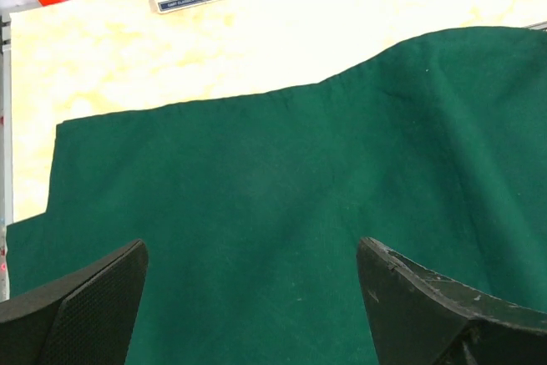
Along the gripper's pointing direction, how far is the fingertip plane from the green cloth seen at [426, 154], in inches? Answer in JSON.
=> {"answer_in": 5.5}
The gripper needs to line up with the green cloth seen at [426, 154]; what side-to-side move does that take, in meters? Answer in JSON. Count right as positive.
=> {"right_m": 0.144}
